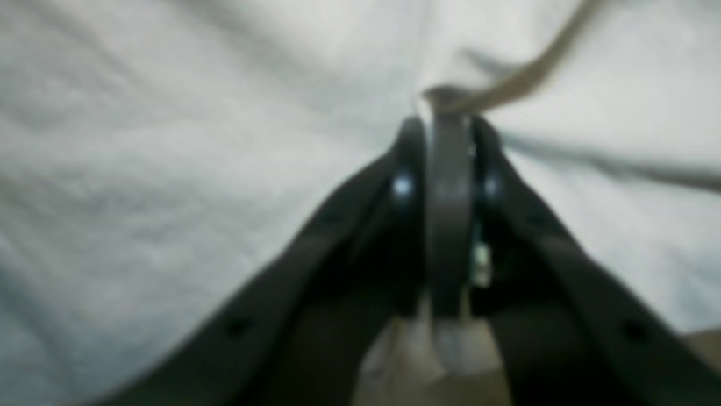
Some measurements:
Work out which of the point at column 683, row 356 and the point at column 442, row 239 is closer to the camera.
the point at column 683, row 356
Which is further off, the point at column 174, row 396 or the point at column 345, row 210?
the point at column 345, row 210
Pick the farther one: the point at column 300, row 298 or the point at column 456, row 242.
the point at column 456, row 242
